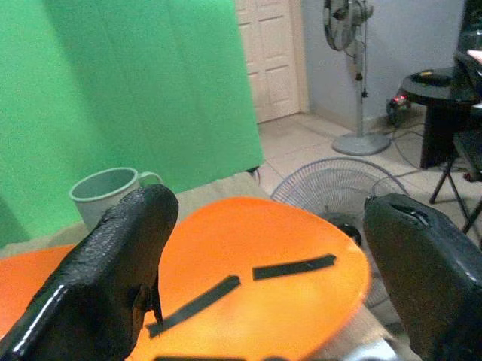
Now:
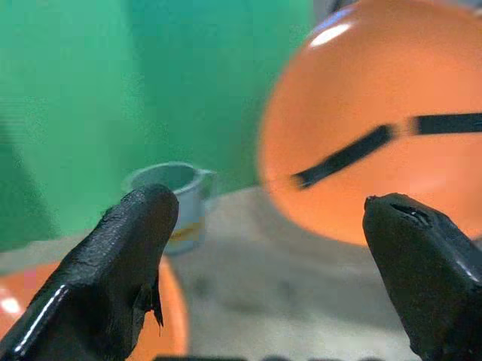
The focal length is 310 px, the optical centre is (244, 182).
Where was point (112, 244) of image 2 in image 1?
on the gripper
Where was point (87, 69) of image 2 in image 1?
[31, 91]
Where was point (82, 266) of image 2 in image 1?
on the gripper
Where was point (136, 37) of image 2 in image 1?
[70, 58]
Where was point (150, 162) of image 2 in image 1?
[102, 167]
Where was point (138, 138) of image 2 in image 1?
[87, 147]
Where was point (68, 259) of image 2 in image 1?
on the gripper
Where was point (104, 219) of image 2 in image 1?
on the gripper
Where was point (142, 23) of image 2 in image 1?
[73, 45]
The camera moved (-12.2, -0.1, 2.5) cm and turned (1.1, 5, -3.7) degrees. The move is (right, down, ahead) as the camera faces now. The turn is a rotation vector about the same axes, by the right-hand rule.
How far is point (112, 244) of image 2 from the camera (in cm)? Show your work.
Same point in image 1: it moves with the camera, so can't triangulate
Estimated depth ≈ 6.6 cm
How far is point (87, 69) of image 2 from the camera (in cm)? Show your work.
Same point in image 1: (31, 91)
Lens distortion: small
Without the rotation = (31, 91) rotated by (-1.1, -5, 3.7) degrees = (-3, 76)
Parallax in x = -3 - 87 = -90 px
Pixels from centre = -3 - 244 = -247 px
Depth = (focal length × move right - pixels from centre × move ahead) / parallax = (310 × (-12.2) - (-247) × 2.5) / (-90) = (-3782 - (-617.5)) / (-90) = -3164.5 / (-90) = 35.2 cm
